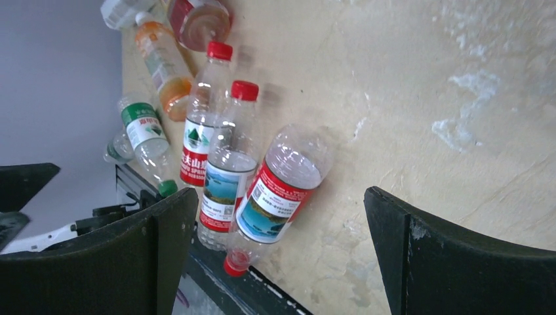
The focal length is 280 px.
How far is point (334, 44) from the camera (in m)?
0.283
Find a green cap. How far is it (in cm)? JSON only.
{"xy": [166, 186], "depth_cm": 50.5}
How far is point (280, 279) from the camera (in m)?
0.378
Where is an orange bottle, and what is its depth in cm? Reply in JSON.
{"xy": [155, 41], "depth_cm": 44.6}
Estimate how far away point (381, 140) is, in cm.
26.0
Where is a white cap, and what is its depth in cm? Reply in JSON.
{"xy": [143, 16], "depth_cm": 49.1}
